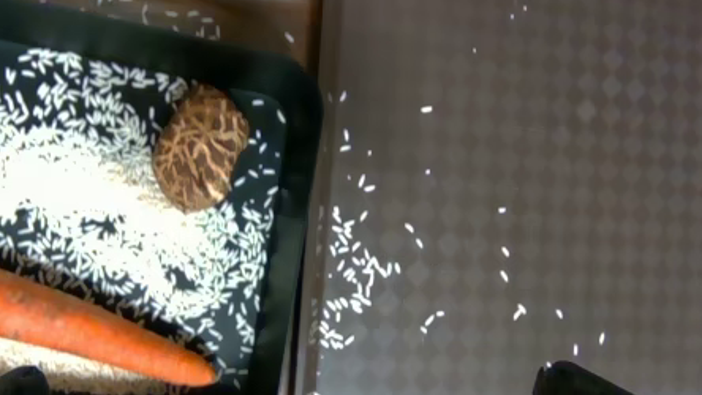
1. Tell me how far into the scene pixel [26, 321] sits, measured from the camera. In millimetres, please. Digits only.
216
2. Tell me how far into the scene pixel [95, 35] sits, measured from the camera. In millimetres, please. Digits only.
235
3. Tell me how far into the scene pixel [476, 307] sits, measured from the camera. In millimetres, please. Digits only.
310
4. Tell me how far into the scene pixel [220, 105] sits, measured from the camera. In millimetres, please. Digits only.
253
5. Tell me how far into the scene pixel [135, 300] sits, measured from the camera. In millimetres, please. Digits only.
254
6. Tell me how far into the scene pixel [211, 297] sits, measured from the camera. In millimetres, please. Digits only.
265
